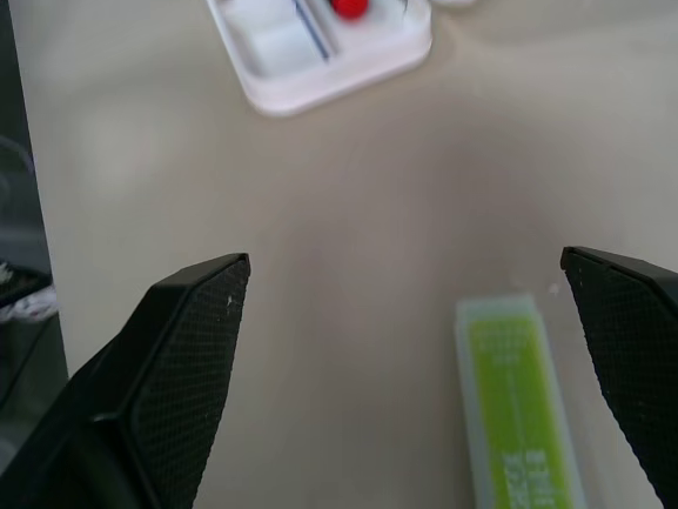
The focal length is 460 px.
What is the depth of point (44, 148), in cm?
21.5
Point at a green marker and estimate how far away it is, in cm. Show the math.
Position in the image: (518, 403)
Endpoints: (464, 412), (562, 399)
Size in the image = sqrt((562 - 464)^2 + (412 - 399)^2) = 99 px
Real size: about 2.7 cm
Depth = focal length * real size / size in the image = 460 * 2.7 / 99 = 12.5 cm
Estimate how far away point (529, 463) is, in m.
0.120
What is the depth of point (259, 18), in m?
0.232
